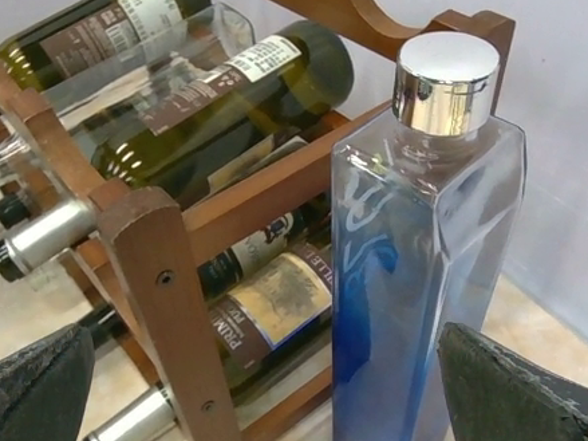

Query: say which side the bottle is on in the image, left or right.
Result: right
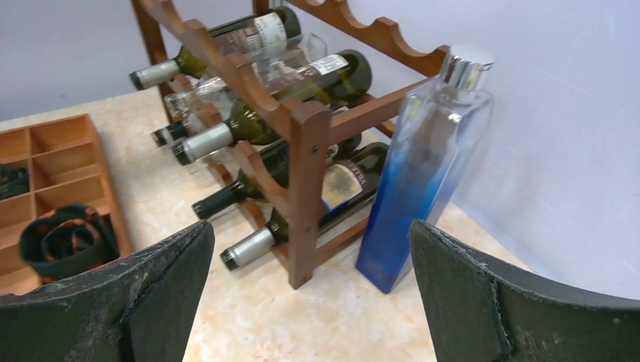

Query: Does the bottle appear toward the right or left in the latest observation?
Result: right
